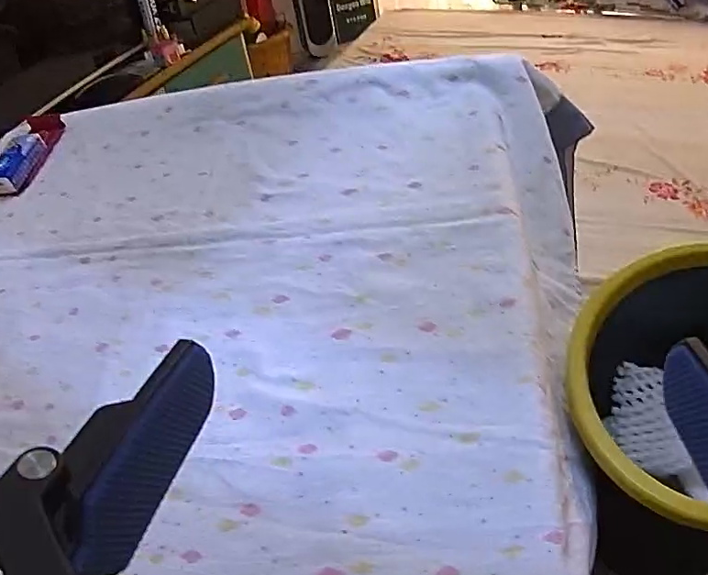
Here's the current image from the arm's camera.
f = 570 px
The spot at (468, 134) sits 17.9 inches from the camera.
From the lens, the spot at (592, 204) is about 45.0 inches away.
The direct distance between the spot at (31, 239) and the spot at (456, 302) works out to 15.7 inches.
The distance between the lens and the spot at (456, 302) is 12.9 inches.
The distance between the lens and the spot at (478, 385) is 11.2 inches.
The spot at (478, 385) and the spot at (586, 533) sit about 3.9 inches from each other.
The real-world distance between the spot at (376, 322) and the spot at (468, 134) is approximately 8.3 inches.
